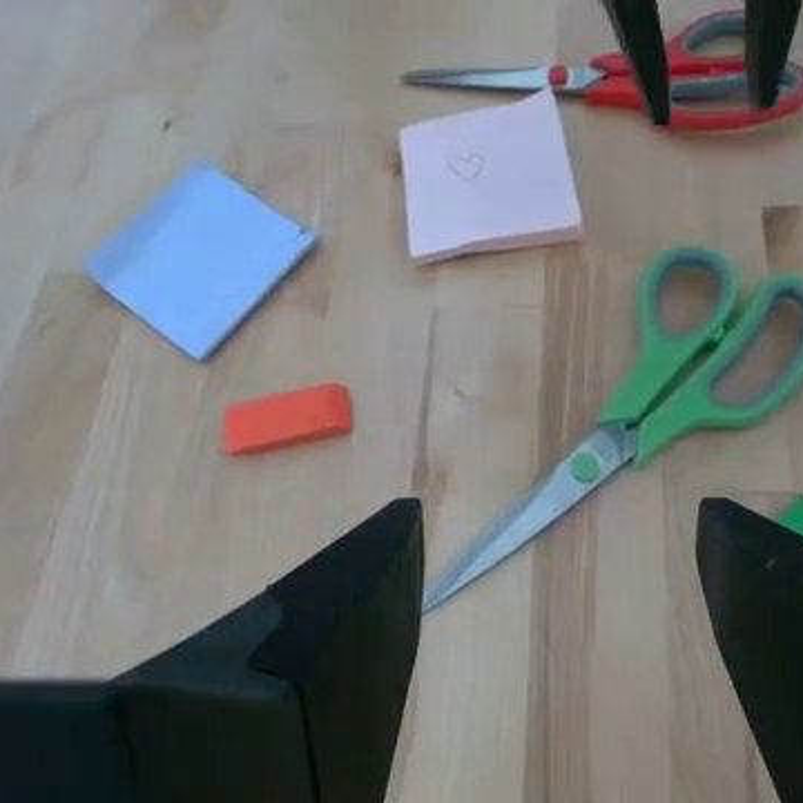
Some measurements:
How wide does the hand have to open to take the pink notepad at x=489, y=190? (Unit: m) Just the number.
Answer:
0.07
Tell me how wide the blue notepad at x=197, y=257 is. (Unit: m) Just the number.
Answer:
0.08
I want to know how far the pink notepad at x=489, y=190 is from the camera. (Unit: m) Just the number.
Answer:
0.32
